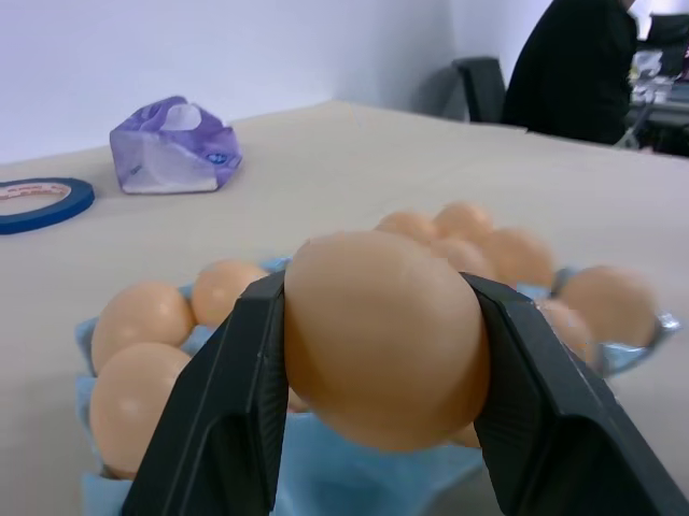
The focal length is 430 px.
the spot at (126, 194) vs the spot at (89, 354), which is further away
spot at (126, 194)
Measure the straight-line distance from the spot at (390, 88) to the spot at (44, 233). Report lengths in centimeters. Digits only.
77.3
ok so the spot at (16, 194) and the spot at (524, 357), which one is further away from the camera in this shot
spot at (16, 194)
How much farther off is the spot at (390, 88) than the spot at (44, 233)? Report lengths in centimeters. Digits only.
58.9
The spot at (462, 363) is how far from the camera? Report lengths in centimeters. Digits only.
7.4
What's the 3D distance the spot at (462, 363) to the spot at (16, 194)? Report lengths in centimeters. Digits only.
46.6
